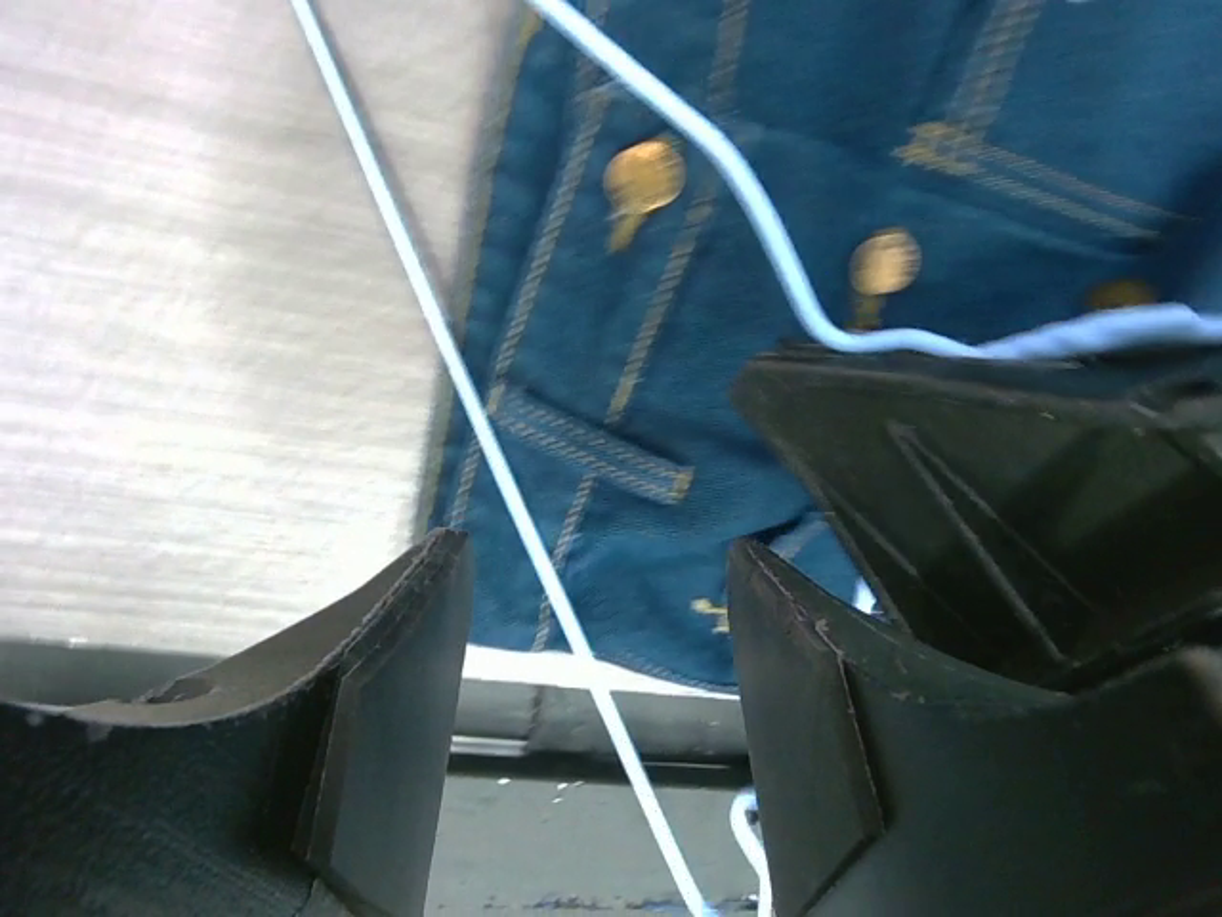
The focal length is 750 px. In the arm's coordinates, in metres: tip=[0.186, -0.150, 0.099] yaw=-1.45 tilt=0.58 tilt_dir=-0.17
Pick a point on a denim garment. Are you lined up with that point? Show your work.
Denim garment: pixel (1037, 138)
Where the gripper would land: (550, 444)
Offset right in the image ≈ 0.138 m
Offset up in the image ≈ 0.086 m
Image right, in the arm's axes = (cos(yaw), sin(yaw)) = (cos(-1.45), sin(-1.45)) = (0.121, -0.993)
Image up, in the arm's axes = (-sin(yaw), cos(yaw)) = (0.993, 0.121)
Move = offset right × image right + offset up × image up = 0.138 × (0.121, -0.993) + 0.086 × (0.993, 0.121) = (0.102, -0.127) m
Target = tip + move = (0.186, -0.150) + (0.102, -0.127) = (0.288, -0.277) m
Length of the move = √(0.102² + (-0.127)²) = 0.163 m
Lined up (within 0.02 m)? 0.163 ≥ 0.02, so no
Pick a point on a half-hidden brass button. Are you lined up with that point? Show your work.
Half-hidden brass button: pixel (642, 180)
Where the gripper would land: (550, 444)
Offset right in the image ≈ 0.025 m
Offset up in the image ≈ 0.073 m
Image right, in the arm's axes = (cos(yaw), sin(yaw)) = (cos(-1.45), sin(-1.45)) = (0.121, -0.993)
Image up, in the arm's axes = (-sin(yaw), cos(yaw)) = (0.993, 0.121)
Move = offset right × image right + offset up × image up = 0.025 × (0.121, -0.993) + 0.073 × (0.993, 0.121) = (0.076, -0.016) m
Target = tip + move = (0.186, -0.150) + (0.076, -0.016) = (0.262, -0.166) m
Length of the move = √(0.076² + (-0.016)²) = 0.078 m
Lined up (within 0.02 m)? 0.078 ≥ 0.02, so no
